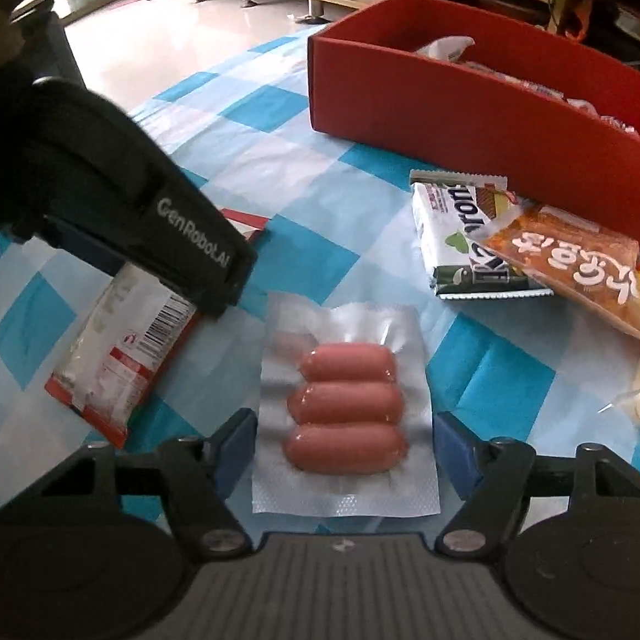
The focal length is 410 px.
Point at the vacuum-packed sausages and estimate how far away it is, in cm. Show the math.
Position in the image: (345, 409)
Edges: (288, 403), (403, 402)
Apparent span = sqrt((403 - 288)^2 + (403 - 402)^2) = 115 px
Real span ≈ 4.1 cm
Distance from the camera = focal length * real span / apparent span = 410 * 4.1 / 115 = 14.6 cm
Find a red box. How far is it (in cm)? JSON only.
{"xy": [504, 121], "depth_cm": 19.1}
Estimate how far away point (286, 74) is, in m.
0.302
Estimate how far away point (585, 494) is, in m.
0.063
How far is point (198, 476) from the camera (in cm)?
7.6
